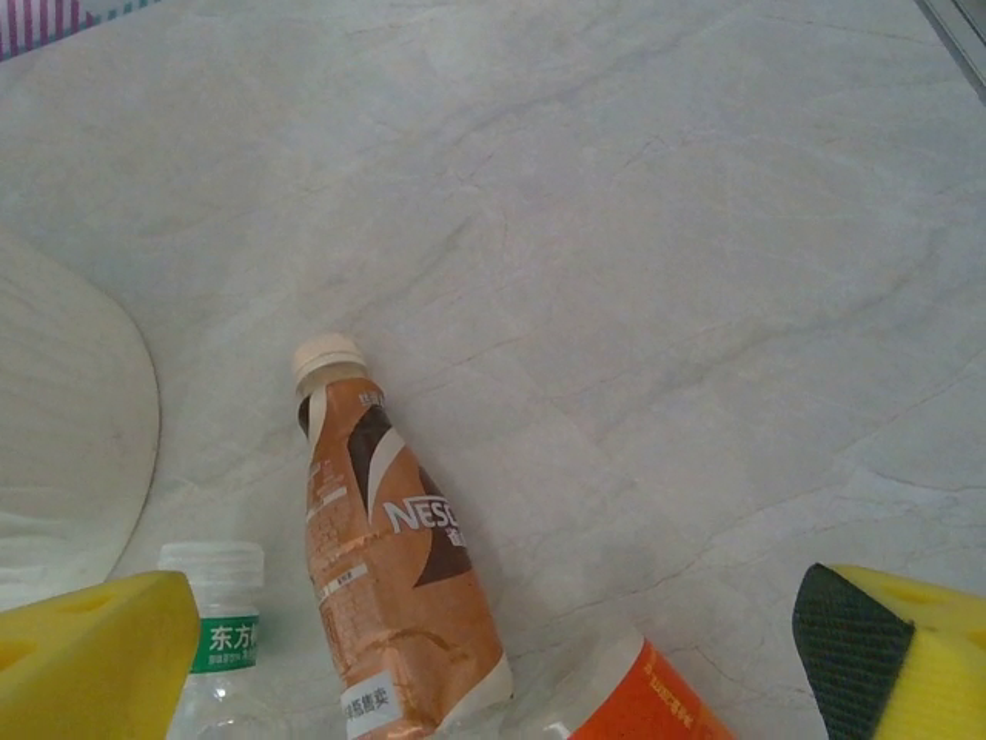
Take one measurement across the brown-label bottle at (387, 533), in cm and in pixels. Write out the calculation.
Actual size ≈ 5.5 cm
Edge pixels: (306, 552), (455, 518)
Size in the image = √((455 - 306)² + (552 - 518)²) = 153 px
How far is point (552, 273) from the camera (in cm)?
28.7
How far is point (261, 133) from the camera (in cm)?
35.1
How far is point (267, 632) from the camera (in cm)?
26.1
